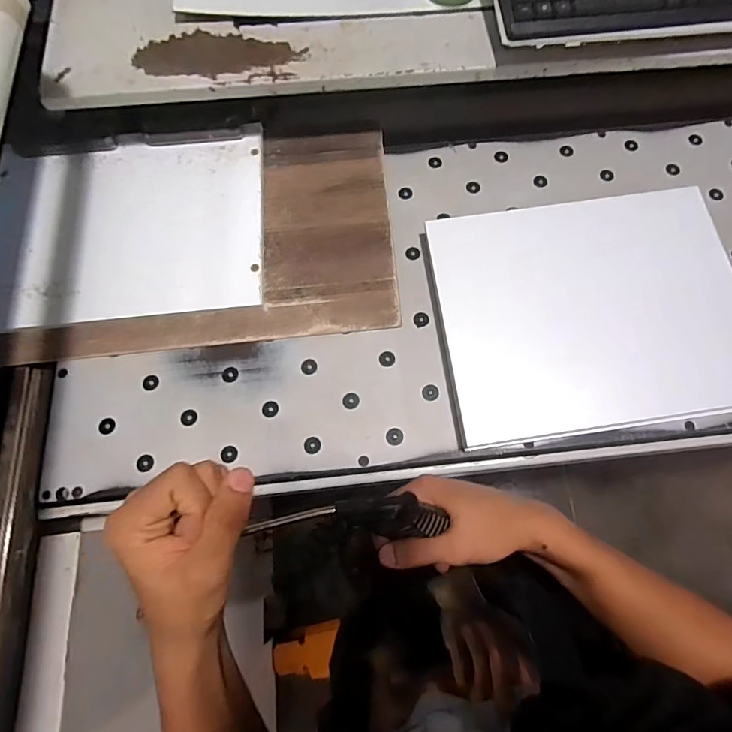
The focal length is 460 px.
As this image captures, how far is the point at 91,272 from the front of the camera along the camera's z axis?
2.094 ft

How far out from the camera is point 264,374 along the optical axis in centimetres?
60.2

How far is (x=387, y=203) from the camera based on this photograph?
65.4 centimetres

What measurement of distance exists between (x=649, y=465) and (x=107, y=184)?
4.990ft

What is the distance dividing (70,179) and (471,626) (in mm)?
746

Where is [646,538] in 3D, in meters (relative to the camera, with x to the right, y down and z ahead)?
(0.850, 0.520, 1.341)

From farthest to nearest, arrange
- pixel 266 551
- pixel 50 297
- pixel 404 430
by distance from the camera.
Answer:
1. pixel 266 551
2. pixel 50 297
3. pixel 404 430

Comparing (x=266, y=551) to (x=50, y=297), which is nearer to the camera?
(x=50, y=297)

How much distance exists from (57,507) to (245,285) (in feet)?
1.122

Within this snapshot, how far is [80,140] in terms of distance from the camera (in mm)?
675

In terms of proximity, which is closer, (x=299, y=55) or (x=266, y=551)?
(x=299, y=55)

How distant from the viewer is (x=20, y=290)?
636 mm

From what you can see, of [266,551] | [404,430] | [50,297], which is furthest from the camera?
[266,551]

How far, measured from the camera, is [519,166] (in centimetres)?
65.8

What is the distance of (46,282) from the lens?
2.096 feet

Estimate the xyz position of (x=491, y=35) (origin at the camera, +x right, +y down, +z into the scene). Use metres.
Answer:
(0.163, -0.426, 0.572)

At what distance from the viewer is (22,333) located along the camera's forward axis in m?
0.625

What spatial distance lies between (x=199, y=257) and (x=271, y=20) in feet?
1.068

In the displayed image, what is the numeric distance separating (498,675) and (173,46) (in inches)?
29.53

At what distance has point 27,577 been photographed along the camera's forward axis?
58.9cm

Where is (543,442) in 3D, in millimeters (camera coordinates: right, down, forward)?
(219, 93, 552)

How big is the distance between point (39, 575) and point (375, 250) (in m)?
0.571

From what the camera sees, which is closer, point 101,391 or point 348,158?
point 101,391
